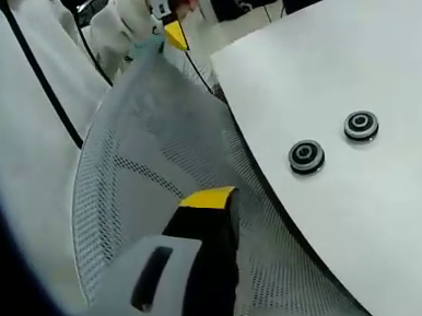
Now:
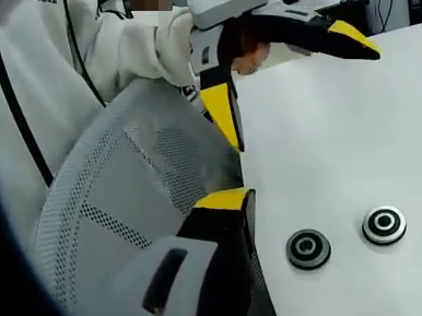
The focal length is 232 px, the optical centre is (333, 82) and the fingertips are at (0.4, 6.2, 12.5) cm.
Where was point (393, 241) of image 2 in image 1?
[369, 135]
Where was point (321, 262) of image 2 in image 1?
[317, 164]
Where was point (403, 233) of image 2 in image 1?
[377, 129]
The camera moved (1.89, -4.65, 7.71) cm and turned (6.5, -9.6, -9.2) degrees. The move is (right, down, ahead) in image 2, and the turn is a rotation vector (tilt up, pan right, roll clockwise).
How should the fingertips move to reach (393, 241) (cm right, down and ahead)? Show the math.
Match in image 1: (369, 135)
Lens distortion: too large to triangulate
Depth ≈ 17.3 cm
Right of the camera ≈ 5.6 cm
Down from the camera ≈ 14.7 cm
Offset = (right, down, depth) - fingertips = (5.6, 14.7, 17.3) - (0.4, 6.2, 12.5) = (5.2, 8.5, 4.8) cm
Between the fingers? no
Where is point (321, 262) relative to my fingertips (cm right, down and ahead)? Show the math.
Match in image 1: (317, 164)
Lens distortion: too large to triangulate
Depth ≈ 16.6 cm
Right of the camera ≈ -1.0 cm
Down from the camera ≈ 16.5 cm
Offset = (right, down, depth) - fingertips = (-1.0, 16.5, 16.6) - (0.4, 6.2, 12.5) = (-1.4, 10.3, 4.1) cm
Between the fingers? no
